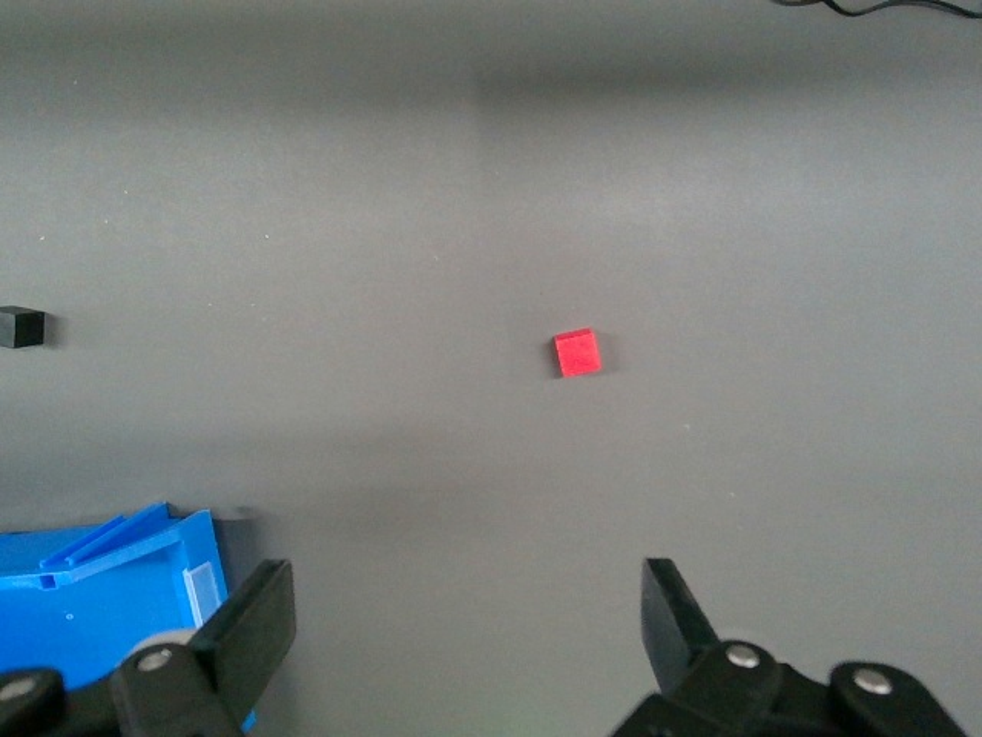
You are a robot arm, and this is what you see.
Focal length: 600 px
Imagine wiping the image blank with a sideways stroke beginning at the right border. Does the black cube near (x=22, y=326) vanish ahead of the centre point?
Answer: no
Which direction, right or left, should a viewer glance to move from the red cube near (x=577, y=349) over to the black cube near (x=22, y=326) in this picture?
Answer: left
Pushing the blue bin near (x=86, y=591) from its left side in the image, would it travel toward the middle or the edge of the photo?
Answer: the middle
